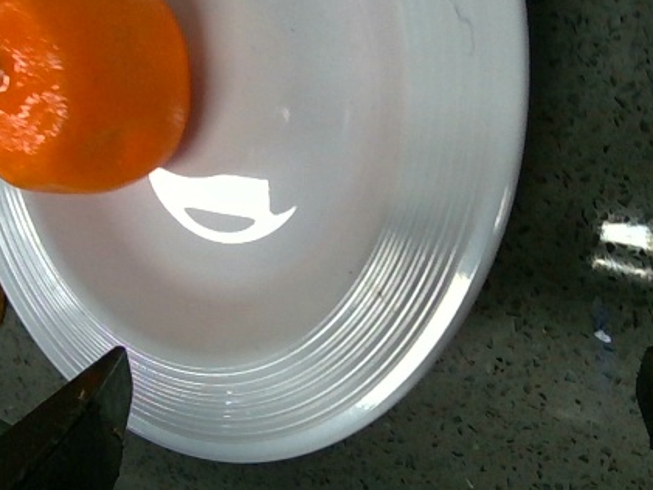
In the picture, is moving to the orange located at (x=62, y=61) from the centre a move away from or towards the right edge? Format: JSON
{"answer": "away from"}

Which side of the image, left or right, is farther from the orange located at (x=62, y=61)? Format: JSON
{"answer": "right"}

